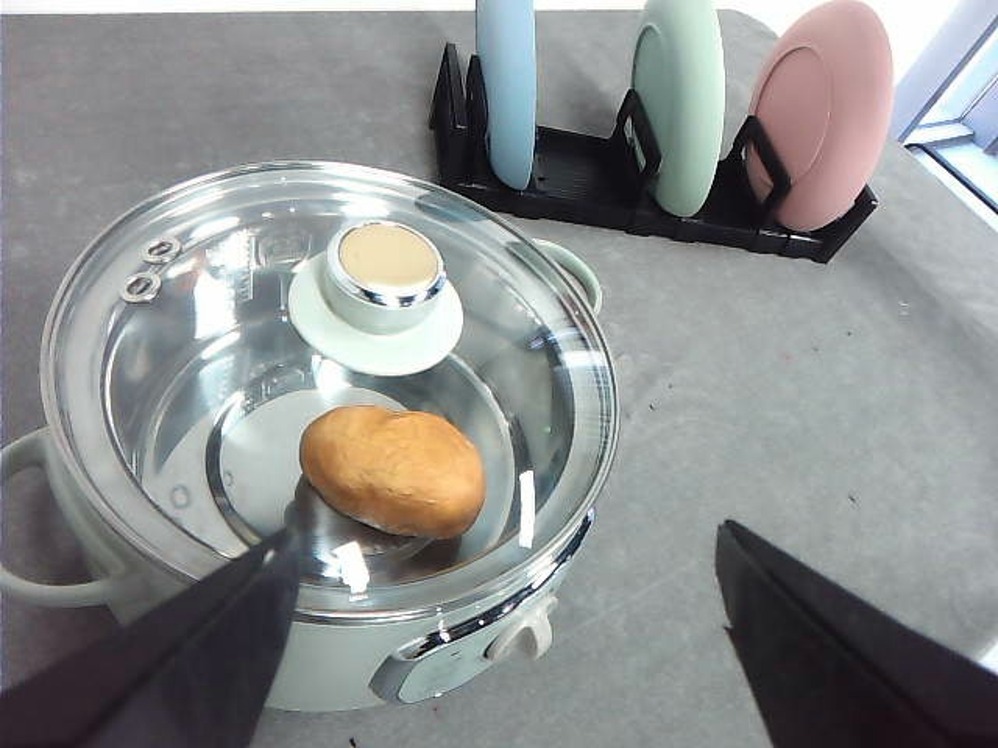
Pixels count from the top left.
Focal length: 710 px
If the photo were cut vertically halfway between the lid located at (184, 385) and the curved side handle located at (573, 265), would the lid be on the right or left piece?
Left

To crop the lid out of this picture while leaving the curved side handle in, which edge, left or right, should the crop come from?
Left

Which is nearer to bumping into the bottom border of the picture: the curved side handle or the lid?
The lid

With y measured upward from the image's bottom edge, which of the curved side handle or the lid comes first when sorting by y ascending?
The lid

